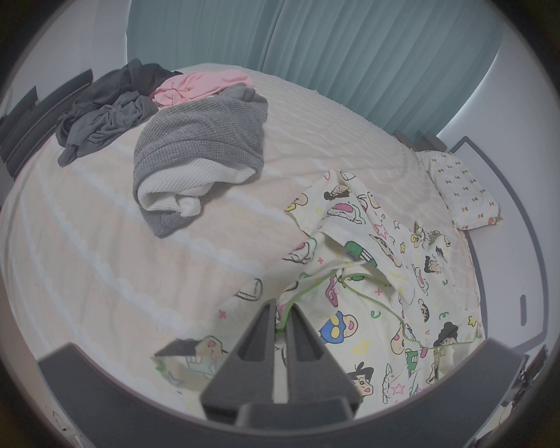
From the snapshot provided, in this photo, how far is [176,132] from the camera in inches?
4.83

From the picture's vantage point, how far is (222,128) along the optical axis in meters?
0.15

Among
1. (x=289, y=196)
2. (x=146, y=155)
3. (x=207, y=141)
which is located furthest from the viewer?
(x=289, y=196)

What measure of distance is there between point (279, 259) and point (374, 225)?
15.3cm

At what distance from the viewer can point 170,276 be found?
12.2 cm

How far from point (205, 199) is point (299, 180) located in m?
0.14

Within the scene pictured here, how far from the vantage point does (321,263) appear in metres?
0.17

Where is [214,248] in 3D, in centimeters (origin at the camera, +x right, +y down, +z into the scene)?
(-6.7, 2.6, 14.9)

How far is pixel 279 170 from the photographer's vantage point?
9.40 inches

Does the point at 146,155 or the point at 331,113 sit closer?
the point at 146,155

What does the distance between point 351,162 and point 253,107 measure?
0.26 metres

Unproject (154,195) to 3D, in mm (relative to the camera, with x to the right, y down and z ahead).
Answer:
(-120, -27, 119)

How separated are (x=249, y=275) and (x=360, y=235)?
0.13 metres

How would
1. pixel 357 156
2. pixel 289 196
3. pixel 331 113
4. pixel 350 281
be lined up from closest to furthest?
1. pixel 350 281
2. pixel 289 196
3. pixel 357 156
4. pixel 331 113

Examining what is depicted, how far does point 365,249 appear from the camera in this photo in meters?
0.14

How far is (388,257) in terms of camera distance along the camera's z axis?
141 mm

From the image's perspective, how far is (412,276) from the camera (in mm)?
212

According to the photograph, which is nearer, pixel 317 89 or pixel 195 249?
pixel 195 249

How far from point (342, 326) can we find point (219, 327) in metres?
0.13

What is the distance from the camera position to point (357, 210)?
196 mm

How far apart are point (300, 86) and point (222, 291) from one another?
112.7 cm

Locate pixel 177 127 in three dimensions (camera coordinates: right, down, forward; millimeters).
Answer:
(-108, -103, 125)

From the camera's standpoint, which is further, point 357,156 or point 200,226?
point 357,156
